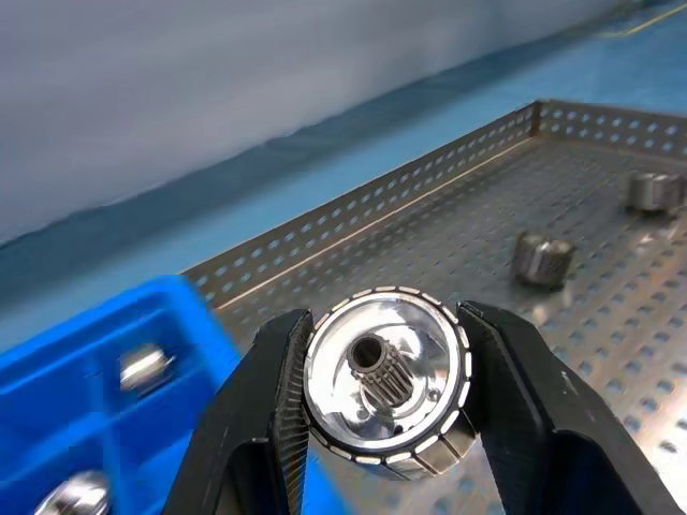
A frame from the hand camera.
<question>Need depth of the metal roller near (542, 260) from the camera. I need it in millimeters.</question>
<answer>276 mm</answer>
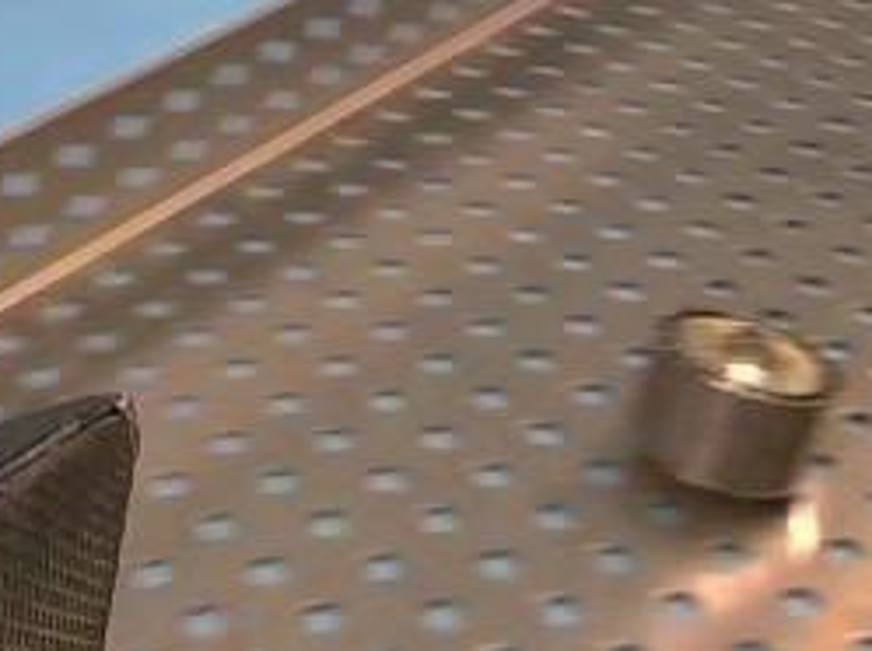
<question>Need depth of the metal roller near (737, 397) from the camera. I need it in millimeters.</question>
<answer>257 mm</answer>
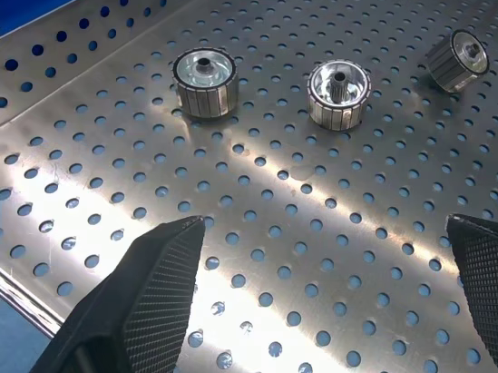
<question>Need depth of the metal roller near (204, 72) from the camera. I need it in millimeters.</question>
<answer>220 mm</answer>
